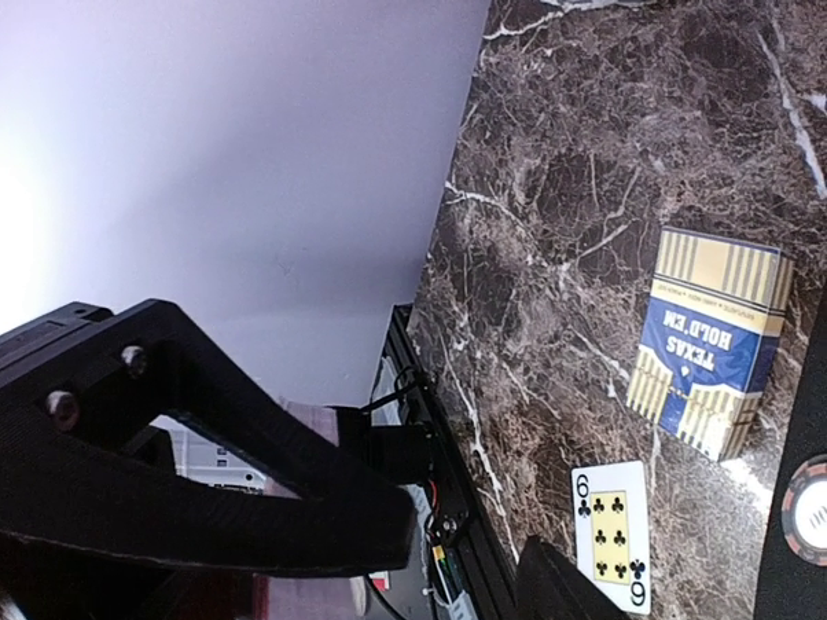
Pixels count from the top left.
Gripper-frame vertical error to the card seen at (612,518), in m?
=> It's 0.111 meters down in the gripper's frame.
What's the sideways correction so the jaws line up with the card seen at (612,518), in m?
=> I'd say 0.136 meters right.
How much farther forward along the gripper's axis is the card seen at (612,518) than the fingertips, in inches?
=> That'd be 4.0 inches.
